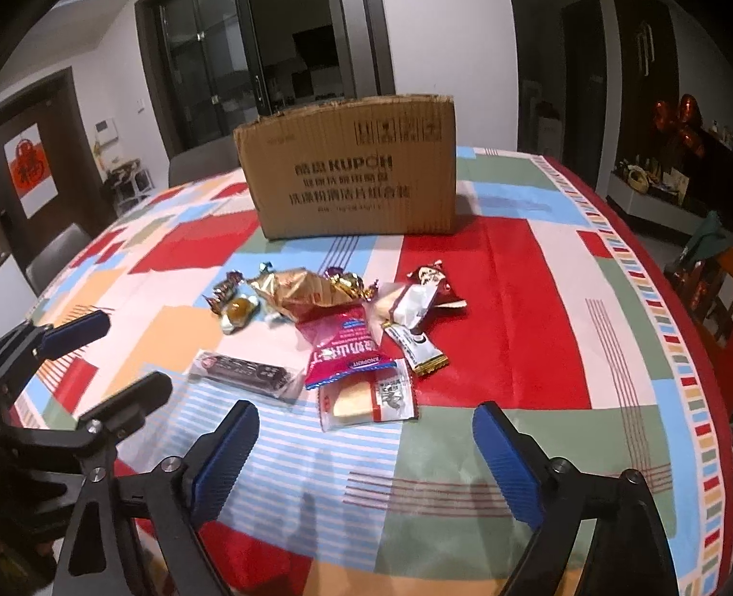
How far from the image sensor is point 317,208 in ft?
1.060

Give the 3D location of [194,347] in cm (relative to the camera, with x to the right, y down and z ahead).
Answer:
(-16.0, 4.4, 24.0)

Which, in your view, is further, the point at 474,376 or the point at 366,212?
the point at 366,212

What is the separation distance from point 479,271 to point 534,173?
1.279 feet

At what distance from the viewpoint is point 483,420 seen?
0.332ft

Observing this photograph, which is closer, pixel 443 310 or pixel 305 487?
pixel 305 487

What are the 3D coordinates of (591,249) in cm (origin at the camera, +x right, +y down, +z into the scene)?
(27.3, -6.4, 28.2)

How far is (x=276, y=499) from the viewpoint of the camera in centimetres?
13.8

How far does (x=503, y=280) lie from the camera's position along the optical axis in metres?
0.256

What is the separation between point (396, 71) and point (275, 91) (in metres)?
2.990

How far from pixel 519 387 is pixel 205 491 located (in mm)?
187

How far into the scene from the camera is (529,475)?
62 millimetres

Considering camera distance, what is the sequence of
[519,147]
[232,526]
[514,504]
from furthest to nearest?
[519,147] > [232,526] > [514,504]

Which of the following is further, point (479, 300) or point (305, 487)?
point (479, 300)

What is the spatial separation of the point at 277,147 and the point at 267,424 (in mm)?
264

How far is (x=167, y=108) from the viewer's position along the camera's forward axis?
1377mm

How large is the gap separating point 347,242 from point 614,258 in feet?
1.086

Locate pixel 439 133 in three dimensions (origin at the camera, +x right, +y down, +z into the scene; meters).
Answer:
(0.069, -0.156, 0.243)

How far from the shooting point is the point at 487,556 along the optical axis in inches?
3.88

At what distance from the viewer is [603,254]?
0.895 ft

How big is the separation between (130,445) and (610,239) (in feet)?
1.904

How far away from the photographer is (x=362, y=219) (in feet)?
1.068

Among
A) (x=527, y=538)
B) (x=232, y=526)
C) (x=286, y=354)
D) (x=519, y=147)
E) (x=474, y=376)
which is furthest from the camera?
(x=519, y=147)
